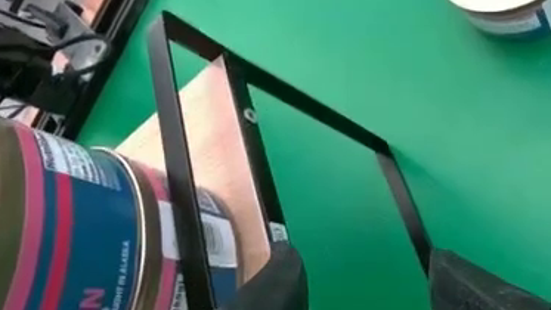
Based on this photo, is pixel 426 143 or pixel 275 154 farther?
pixel 275 154

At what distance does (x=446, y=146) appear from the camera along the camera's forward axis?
296 millimetres

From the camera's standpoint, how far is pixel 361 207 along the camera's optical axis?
1.064 ft

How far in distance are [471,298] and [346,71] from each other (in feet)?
1.01

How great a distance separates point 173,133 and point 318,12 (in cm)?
27.8

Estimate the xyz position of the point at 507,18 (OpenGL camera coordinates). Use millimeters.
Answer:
(127, 75, -257)

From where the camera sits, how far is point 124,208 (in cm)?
13.9

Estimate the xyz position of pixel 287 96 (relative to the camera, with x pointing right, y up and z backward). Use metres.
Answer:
(0.007, 0.029, -0.249)

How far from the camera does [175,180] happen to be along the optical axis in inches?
6.15

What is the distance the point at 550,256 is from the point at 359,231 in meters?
0.12

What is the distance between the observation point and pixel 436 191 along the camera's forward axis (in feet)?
0.95

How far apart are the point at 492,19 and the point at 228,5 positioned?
0.968 feet

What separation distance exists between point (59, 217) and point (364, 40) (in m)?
0.29

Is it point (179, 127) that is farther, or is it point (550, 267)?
point (550, 267)

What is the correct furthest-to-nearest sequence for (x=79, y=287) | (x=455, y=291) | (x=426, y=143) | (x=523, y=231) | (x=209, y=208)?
(x=426, y=143) > (x=523, y=231) > (x=209, y=208) > (x=79, y=287) > (x=455, y=291)

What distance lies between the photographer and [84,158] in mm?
143

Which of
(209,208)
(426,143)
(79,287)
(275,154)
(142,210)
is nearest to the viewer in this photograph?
(79,287)

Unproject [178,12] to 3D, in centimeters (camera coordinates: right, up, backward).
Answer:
(-10.6, 15.6, -55.3)

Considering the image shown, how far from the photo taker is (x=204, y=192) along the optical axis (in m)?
0.18

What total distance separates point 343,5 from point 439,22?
0.09 metres

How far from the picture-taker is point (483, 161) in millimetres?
276

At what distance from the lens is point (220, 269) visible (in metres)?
0.16

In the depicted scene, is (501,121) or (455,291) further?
(501,121)
